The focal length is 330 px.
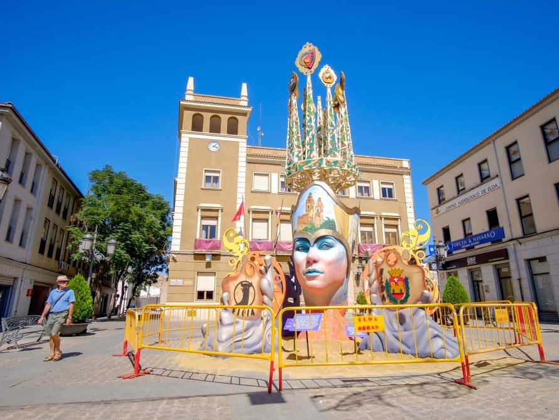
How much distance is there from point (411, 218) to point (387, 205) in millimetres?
2164

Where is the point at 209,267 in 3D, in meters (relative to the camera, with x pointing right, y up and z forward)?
(-4.49, -3.66, 21.23)

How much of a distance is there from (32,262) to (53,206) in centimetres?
442

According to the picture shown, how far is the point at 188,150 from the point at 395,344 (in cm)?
1929

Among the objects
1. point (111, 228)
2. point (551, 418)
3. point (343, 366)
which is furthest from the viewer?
point (111, 228)

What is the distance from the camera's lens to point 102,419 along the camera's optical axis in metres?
3.65

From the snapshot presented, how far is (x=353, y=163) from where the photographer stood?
975 cm

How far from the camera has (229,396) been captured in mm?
4490

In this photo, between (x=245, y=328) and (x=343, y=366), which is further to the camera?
(x=245, y=328)

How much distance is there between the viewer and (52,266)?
2268 cm

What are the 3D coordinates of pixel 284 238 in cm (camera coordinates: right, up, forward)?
(37, -202, 2305)

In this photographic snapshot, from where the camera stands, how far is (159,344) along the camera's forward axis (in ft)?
22.7

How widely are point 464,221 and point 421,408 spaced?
2096 centimetres

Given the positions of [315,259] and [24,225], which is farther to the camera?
[24,225]

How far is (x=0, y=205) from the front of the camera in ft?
54.6

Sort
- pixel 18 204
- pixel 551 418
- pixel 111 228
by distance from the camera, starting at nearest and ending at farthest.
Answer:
pixel 551 418 → pixel 18 204 → pixel 111 228

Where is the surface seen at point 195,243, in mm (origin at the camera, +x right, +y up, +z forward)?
(-5330, -2129, 21238)

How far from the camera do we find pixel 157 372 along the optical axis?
19.5 feet

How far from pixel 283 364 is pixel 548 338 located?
32.6ft

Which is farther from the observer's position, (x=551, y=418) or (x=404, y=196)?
(x=404, y=196)

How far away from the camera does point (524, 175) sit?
17.3m

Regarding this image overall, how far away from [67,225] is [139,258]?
22.7 feet

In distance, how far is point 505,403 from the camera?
406 centimetres
